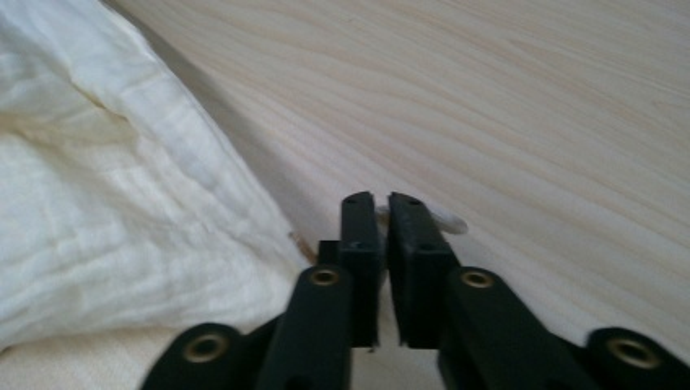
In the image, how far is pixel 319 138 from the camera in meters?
0.163

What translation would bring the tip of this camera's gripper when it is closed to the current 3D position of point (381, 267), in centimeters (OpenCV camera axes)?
(-0.1, 0.9, -3.9)

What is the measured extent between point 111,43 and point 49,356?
0.477 ft

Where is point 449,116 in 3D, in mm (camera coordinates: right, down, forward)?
(50, -37, 166)

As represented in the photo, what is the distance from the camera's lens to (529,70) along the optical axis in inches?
7.01

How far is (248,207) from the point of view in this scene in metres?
0.125

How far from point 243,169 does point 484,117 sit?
0.111 meters

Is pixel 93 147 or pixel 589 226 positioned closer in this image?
pixel 589 226

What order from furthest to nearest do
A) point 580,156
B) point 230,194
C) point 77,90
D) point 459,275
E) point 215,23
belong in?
point 215,23
point 77,90
point 580,156
point 230,194
point 459,275

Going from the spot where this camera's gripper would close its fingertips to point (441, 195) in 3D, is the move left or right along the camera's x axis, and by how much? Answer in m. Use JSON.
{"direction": "right", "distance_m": 0.032}

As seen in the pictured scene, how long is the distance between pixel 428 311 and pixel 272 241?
0.063 m

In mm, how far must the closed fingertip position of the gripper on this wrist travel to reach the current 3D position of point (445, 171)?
55

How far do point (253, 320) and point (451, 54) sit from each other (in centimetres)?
16.1

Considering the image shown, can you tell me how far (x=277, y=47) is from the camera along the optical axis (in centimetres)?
19.4

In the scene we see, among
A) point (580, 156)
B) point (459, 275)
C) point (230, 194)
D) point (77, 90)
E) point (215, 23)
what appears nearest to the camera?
point (459, 275)

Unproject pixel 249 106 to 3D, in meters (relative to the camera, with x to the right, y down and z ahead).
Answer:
(-0.047, -0.044, 0.174)

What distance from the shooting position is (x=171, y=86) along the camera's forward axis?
158 mm

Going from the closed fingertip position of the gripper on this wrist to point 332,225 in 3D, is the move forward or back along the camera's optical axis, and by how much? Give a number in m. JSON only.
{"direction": "forward", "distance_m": 0.030}

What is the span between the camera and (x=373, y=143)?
0.527 ft

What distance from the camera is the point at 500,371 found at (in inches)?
1.84

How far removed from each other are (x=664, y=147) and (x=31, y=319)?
0.240 m

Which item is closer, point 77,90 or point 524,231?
point 524,231

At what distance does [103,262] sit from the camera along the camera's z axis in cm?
10.6

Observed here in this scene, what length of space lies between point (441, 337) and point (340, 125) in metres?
0.115

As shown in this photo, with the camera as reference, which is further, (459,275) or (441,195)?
(441,195)

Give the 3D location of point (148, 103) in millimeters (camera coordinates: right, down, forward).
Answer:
(-88, -41, 159)

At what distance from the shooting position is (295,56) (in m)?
0.190
